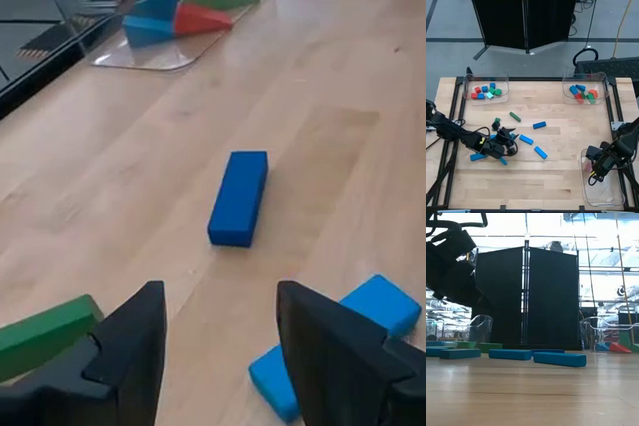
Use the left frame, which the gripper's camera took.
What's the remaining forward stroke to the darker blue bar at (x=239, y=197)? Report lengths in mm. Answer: 143 mm
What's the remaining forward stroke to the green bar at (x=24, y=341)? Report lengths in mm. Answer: 74 mm
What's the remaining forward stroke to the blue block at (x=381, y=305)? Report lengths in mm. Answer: 61 mm
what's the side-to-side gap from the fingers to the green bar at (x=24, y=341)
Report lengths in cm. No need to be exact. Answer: 9 cm left
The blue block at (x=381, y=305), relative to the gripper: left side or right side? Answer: right
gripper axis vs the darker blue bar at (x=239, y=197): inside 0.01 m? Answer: no
